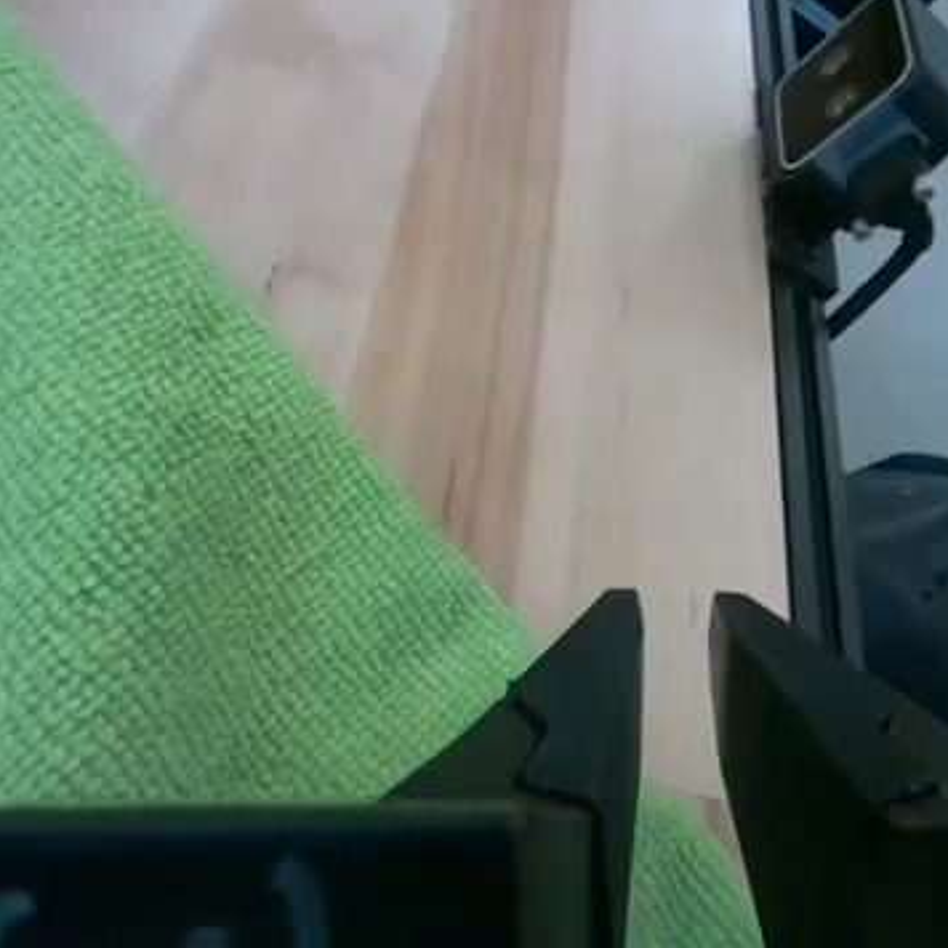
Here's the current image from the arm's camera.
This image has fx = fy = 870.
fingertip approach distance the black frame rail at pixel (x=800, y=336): 12.9cm
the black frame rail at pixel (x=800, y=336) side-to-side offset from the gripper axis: Right 4.2cm
